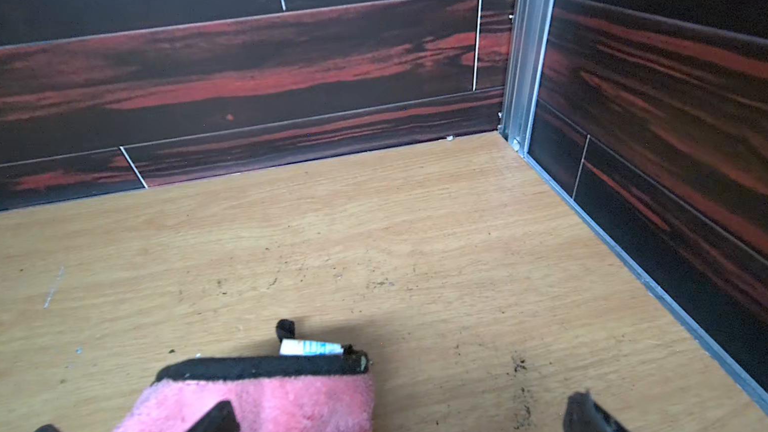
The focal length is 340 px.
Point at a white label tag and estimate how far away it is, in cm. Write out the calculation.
Pixel: (292, 345)
Edges: (280, 346), (343, 348)
Span in pixels = √((343 − 280)² + (348 − 346)²) = 63 px
Actual span ≈ 2.9 cm
Depth = focal length × actual span / span in pixels = 340 × 2.9 / 63 = 15.7 cm
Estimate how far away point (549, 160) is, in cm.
42.6
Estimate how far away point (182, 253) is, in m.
0.321
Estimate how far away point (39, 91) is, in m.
0.379
